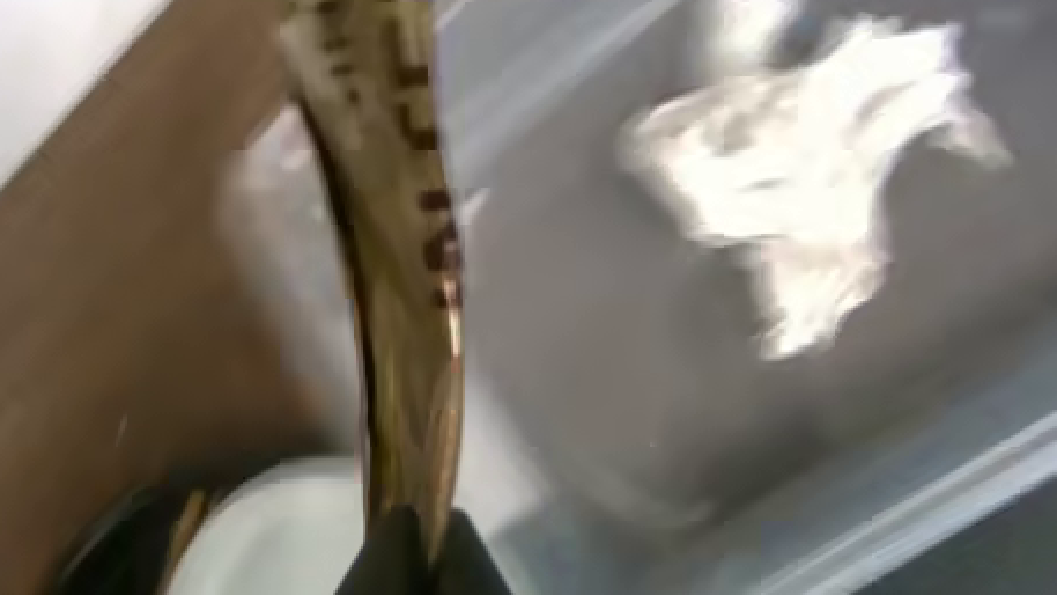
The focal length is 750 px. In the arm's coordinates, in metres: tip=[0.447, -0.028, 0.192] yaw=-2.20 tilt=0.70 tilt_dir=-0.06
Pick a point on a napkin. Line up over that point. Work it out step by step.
Napkin: pixel (810, 181)
Going straight down, the gripper lands at: (645, 438)
Gap right in the image ≈ 0.058 m
Gap up in the image ≈ 0.085 m
Image right, in the arm's axes = (cos(yaw), sin(yaw)) = (cos(-2.20), sin(-2.20)) = (-0.589, -0.808)
Image up, in the arm's axes = (-sin(yaw), cos(yaw)) = (0.808, -0.589)
Move = gap right × image right + gap up × image up = 0.058 × (-0.589, -0.808) + 0.085 × (0.808, -0.589) = (0.035, -0.097) m
Goal = tip + move = (0.447, -0.028) + (0.035, -0.097) = (0.482, -0.125) m
Distance to move = √(0.035² + (-0.097)²) = 0.103 m
Lined up to begin with (within 0.02 m)? 0.103 ≥ 0.02, so no
